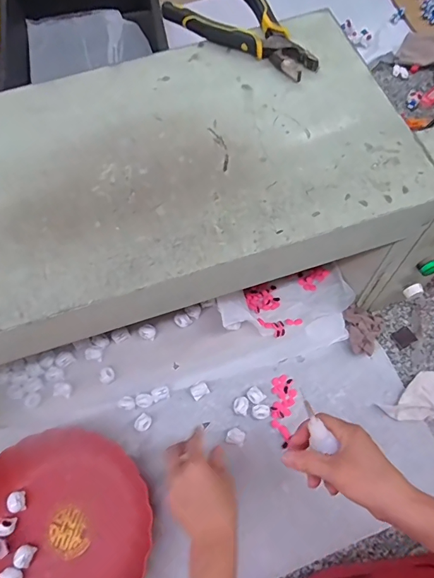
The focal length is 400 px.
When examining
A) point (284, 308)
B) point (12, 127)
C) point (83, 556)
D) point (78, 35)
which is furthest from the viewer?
point (78, 35)

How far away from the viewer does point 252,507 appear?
529mm

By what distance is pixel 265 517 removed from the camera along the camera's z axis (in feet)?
1.72

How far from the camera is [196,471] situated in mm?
443

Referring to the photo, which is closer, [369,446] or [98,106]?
[369,446]

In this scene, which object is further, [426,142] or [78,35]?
[78,35]

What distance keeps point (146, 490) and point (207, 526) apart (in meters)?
0.13

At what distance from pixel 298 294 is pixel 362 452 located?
0.31 m

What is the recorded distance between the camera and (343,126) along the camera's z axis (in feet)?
1.40

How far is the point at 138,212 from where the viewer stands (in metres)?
0.39

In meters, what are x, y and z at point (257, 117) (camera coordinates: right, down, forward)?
(0.043, -0.179, 0.438)

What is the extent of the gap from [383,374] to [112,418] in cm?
40.9

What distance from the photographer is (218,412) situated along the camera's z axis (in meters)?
0.58

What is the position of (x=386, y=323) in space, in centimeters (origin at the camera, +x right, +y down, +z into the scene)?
(27.0, 5.6, 63.8)

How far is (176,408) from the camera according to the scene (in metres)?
0.59

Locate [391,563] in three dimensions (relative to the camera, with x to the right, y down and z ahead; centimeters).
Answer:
(18.3, 28.9, 40.2)

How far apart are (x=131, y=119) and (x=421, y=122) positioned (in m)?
0.64

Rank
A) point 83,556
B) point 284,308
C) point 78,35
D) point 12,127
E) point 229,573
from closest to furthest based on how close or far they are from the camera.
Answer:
point 229,573 → point 12,127 → point 83,556 → point 284,308 → point 78,35

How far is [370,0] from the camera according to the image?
1.00m

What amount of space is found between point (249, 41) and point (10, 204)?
31.4cm

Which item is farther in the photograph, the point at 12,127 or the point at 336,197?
the point at 12,127

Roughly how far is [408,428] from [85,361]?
1.578 feet

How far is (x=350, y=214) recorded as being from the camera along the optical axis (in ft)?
1.25
